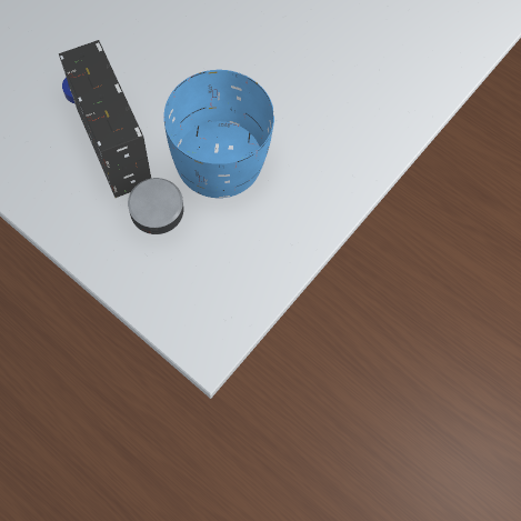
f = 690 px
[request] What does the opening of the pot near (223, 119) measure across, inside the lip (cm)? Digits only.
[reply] 15.9
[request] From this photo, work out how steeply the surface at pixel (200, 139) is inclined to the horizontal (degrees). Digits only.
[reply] 0
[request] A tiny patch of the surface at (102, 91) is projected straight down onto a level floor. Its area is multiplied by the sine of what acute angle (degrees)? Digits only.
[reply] 90
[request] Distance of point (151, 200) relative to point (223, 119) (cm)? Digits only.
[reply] 19.8
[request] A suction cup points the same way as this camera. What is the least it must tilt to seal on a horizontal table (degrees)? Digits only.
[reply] 22
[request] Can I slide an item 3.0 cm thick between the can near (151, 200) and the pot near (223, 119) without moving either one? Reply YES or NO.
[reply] NO
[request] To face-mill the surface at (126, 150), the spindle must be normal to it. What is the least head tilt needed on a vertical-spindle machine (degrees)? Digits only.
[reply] 90
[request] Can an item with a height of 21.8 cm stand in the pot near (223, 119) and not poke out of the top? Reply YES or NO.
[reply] NO
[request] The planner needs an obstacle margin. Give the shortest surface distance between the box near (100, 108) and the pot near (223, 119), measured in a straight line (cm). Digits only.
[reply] 3.5
